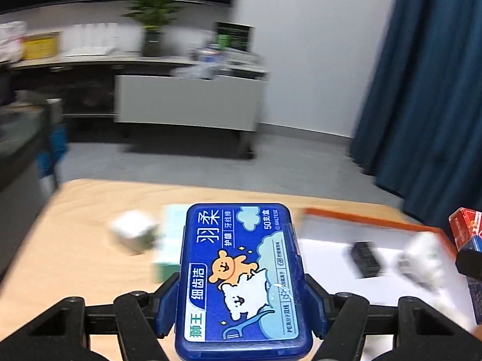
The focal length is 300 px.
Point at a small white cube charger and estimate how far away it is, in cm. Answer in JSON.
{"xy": [134, 231], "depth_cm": 31.2}
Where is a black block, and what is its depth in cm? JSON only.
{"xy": [366, 259], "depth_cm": 35.2}
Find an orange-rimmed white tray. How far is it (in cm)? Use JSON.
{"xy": [330, 247], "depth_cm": 39.0}
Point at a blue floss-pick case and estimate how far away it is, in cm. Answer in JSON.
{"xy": [243, 283], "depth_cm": 13.5}
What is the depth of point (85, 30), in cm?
118.3
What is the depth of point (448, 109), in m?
1.047
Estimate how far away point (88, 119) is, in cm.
147.0
